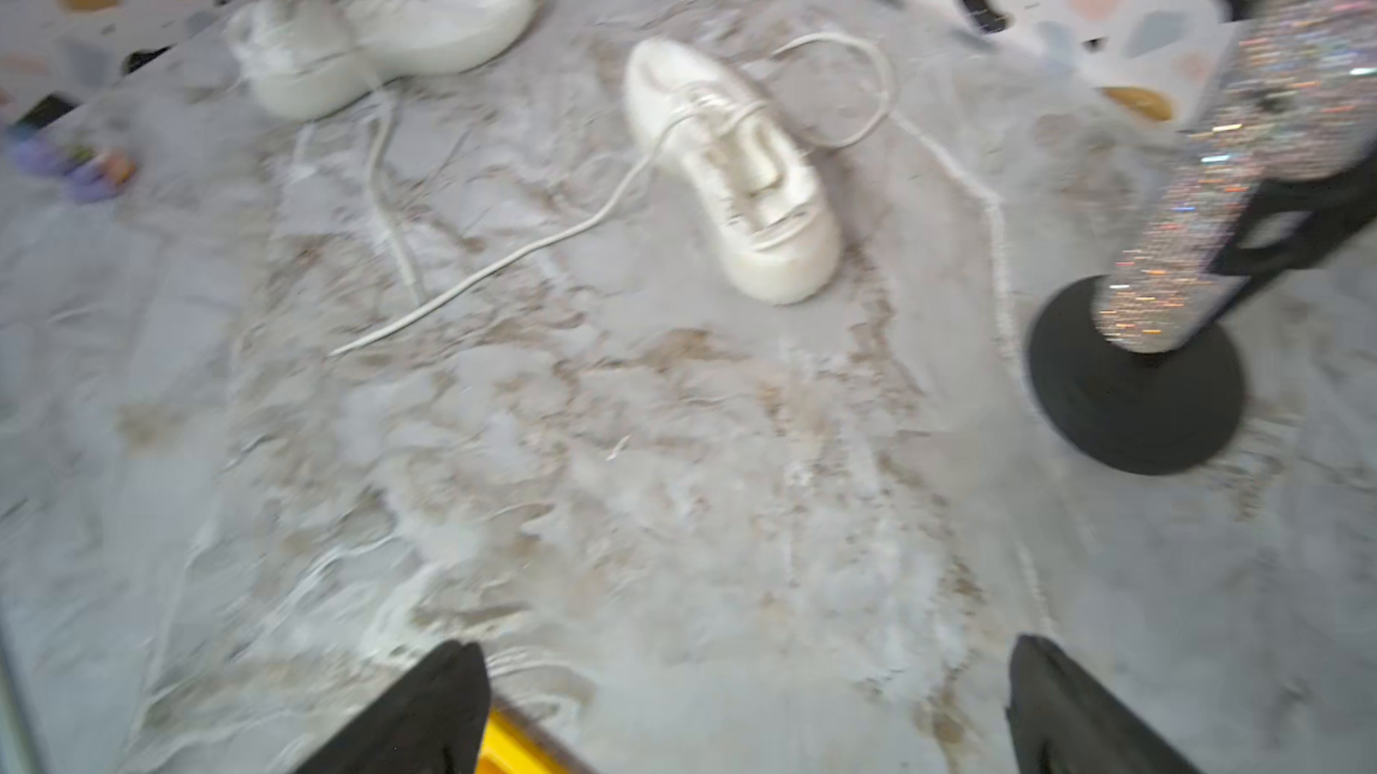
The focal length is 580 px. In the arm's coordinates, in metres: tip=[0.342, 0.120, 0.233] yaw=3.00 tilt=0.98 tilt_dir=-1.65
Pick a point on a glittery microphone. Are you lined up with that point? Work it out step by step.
Glittery microphone: pixel (1288, 122)
Where the gripper would land if it went straight down: (787, 680)
Offset right in the picture: about 0.139 m
Offset up in the picture: about 0.118 m
Picture right, in the arm's axes = (cos(yaw), sin(yaw)) = (cos(3.00), sin(3.00)) = (-0.990, 0.141)
Picture up, in the arm's axes = (-sin(yaw), cos(yaw)) = (-0.141, -0.990)
Move = offset right * picture right + offset up * picture up = 0.139 * (-0.990, 0.141) + 0.118 * (-0.141, -0.990) = (-0.154, -0.097) m
Goal = tip + move = (0.342, 0.120) + (-0.154, -0.097) = (0.188, 0.023) m
Length of the move = sqrt((-0.154)^2 + (-0.097)^2) = 0.182 m
Lined up (within 0.02 m)? 0.182 >= 0.02, so no
